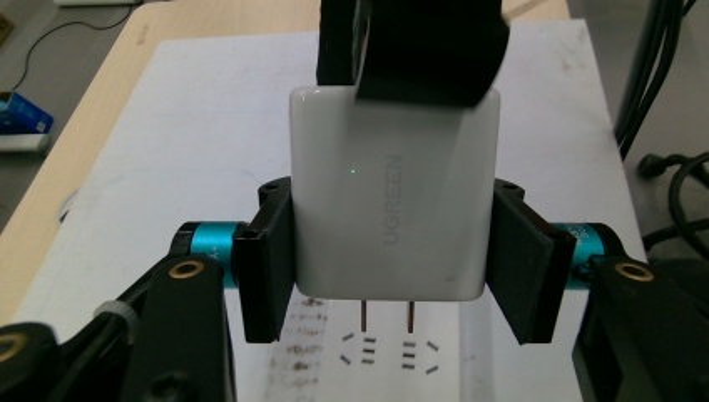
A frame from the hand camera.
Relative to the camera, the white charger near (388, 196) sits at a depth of 90 mm.
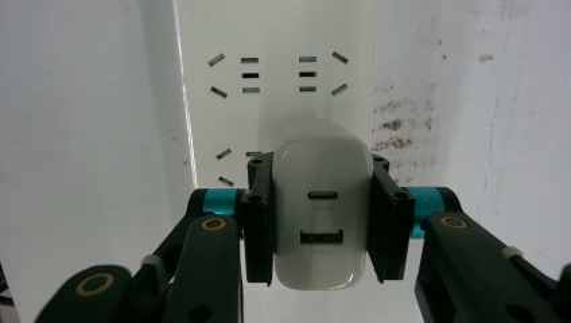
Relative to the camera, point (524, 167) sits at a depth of 178 mm.
